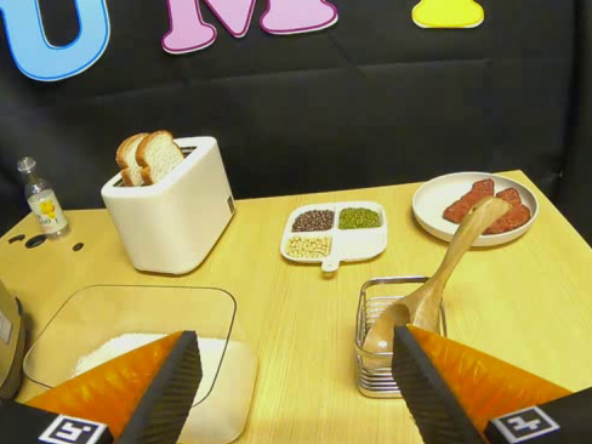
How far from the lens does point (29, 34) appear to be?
23.85 inches

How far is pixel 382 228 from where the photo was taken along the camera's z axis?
0.58 meters

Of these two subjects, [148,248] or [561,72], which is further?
[561,72]

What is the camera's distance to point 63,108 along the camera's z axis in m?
0.72

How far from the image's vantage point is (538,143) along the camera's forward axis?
0.81m

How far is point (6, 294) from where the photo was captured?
43.0cm

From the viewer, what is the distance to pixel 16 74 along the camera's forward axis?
0.65 meters

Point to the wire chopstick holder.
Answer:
(377, 365)

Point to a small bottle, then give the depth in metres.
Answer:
(43, 200), 0.657 metres

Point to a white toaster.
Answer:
(174,210)

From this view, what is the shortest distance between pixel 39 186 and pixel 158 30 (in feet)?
1.40

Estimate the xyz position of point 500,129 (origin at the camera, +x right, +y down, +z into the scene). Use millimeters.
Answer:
(477, -227, 792)

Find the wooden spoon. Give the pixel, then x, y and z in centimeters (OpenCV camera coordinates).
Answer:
(440, 271), at (12.5, 5.1, 32.0)

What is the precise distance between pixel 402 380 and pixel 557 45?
0.94 metres

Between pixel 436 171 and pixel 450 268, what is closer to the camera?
pixel 450 268

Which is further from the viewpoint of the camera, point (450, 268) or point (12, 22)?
point (12, 22)

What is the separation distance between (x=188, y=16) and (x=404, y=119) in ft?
1.66

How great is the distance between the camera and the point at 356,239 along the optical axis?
0.57 metres

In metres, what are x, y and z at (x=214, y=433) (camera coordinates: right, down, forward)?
(-0.069, 0.214, 0.289)

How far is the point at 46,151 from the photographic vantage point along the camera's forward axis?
0.77 meters

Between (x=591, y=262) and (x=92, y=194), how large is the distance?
100.4 centimetres
